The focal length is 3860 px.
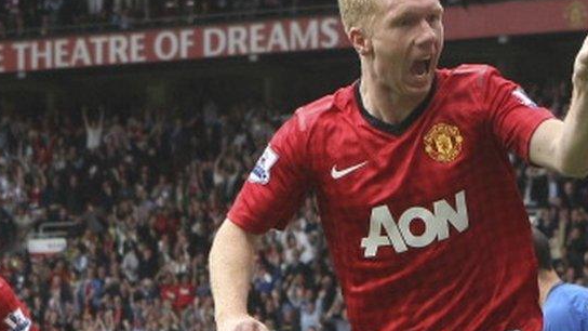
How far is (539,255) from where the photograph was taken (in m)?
15.4

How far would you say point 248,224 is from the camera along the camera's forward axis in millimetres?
11415

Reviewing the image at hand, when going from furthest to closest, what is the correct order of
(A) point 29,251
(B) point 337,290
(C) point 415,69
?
(A) point 29,251 → (B) point 337,290 → (C) point 415,69

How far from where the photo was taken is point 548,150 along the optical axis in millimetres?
9994

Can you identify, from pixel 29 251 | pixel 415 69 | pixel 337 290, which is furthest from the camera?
pixel 29 251

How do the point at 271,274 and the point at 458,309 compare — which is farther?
the point at 271,274

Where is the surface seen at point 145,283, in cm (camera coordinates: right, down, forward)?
(-204, 162, 5286)

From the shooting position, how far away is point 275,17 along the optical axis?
191 feet

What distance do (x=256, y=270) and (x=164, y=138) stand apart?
11.1 meters

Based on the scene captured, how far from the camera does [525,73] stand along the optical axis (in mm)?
59698

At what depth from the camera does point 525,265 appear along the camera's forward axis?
435 inches

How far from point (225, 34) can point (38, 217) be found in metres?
4.17

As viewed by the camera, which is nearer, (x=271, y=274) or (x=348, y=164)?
(x=348, y=164)

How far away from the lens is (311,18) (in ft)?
188

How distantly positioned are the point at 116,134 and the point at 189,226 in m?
7.75

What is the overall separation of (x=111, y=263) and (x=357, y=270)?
44.3 meters

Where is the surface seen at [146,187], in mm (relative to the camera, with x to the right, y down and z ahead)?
(-2255, 339, 58968)

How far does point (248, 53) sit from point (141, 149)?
3608 mm

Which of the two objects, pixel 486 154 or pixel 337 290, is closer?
pixel 486 154

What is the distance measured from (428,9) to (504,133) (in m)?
0.41

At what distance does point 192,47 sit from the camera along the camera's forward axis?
59.4 metres

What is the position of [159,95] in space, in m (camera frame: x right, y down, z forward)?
(-2.27, -1.18, 65.23)

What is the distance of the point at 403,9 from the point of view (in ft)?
34.9
